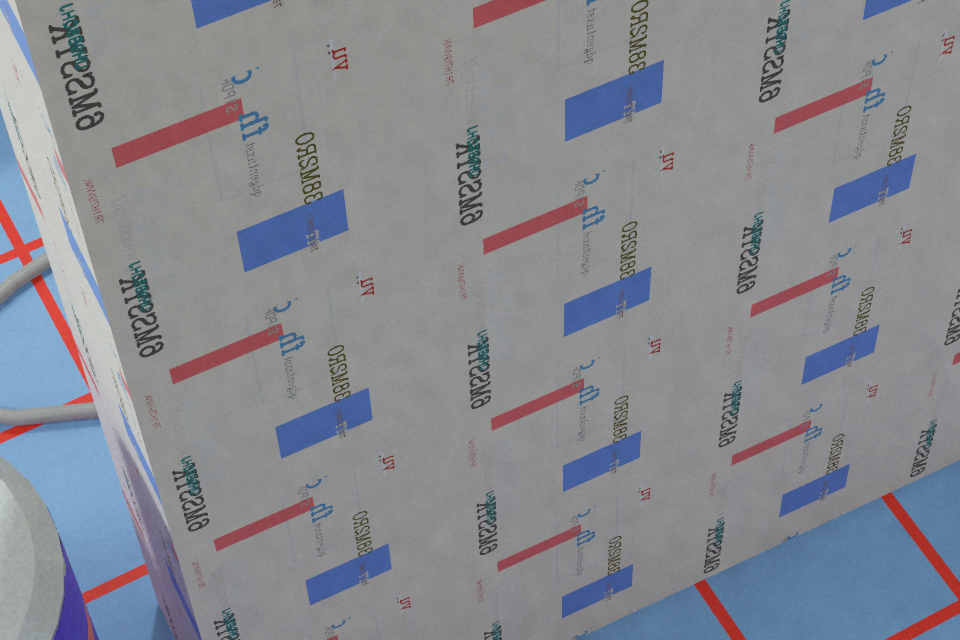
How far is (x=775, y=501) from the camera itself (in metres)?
0.476

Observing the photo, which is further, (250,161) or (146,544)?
(146,544)

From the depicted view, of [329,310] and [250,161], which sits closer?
[250,161]

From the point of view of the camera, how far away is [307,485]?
38.2 centimetres

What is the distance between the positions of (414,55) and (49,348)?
0.247 m

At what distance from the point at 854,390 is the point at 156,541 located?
145 millimetres

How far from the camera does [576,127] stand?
338 millimetres

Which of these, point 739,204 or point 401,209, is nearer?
point 401,209

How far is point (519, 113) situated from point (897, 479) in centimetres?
20.2

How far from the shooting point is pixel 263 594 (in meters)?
0.404

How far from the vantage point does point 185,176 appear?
30.4 cm

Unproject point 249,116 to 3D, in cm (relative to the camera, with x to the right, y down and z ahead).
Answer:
(-3.1, -2.8, 30.1)

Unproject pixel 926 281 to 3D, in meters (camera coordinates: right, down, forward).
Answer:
(0.087, -0.007, 0.431)

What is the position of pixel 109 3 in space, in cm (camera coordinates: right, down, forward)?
(-4.6, -3.9, 27.3)

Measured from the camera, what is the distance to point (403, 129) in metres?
0.319

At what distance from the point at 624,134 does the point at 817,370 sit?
11.0 cm

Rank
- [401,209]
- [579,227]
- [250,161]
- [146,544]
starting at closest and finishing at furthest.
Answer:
[250,161] < [401,209] < [579,227] < [146,544]

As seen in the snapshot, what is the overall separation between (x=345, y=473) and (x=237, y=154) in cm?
9.3

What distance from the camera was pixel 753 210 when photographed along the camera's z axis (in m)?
0.381

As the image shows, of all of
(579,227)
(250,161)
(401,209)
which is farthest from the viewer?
(579,227)

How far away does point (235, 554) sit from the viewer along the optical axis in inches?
15.28

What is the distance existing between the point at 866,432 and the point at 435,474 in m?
0.115

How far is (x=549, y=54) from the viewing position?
32.1 cm
